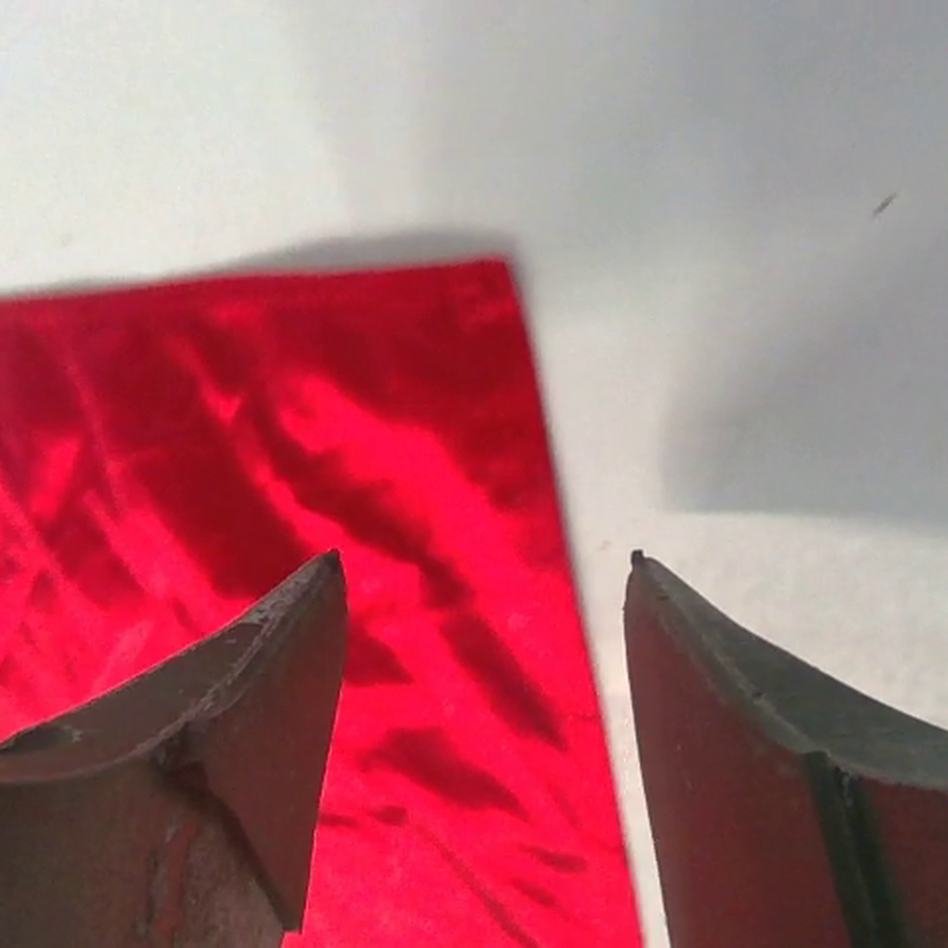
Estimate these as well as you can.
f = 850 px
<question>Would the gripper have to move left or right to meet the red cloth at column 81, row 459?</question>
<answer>Left, that's it.</answer>
